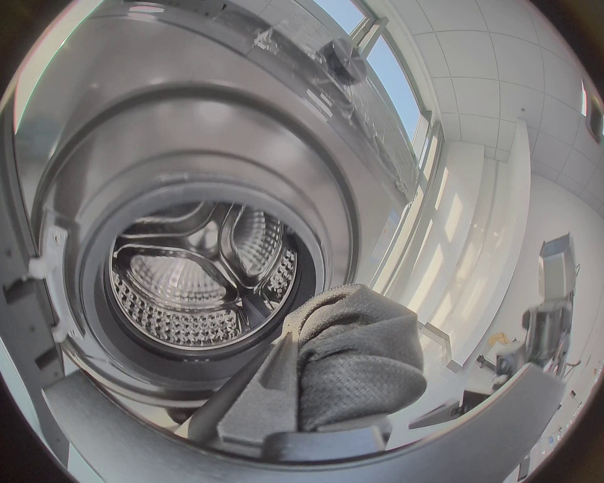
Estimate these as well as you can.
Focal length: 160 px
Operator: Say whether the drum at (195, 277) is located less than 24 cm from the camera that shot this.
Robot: Nope
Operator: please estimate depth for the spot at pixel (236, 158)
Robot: 12.7 cm
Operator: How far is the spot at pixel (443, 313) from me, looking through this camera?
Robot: 172.7 cm
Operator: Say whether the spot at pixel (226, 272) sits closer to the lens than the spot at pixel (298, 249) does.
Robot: Nope
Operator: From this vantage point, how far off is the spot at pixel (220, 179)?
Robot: 12.1 cm
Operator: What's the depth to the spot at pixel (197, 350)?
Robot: 23.9 cm
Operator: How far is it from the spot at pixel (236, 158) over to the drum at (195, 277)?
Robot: 41.4 cm
